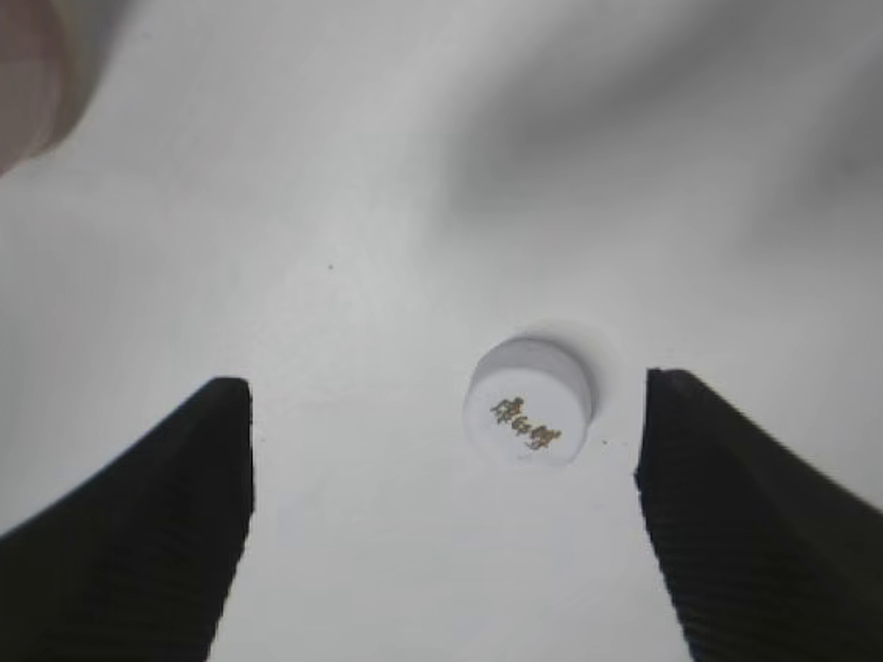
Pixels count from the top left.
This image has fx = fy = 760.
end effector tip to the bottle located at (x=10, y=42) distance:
5 inches
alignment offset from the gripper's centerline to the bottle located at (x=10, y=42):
left 3 inches, then up 2 inches
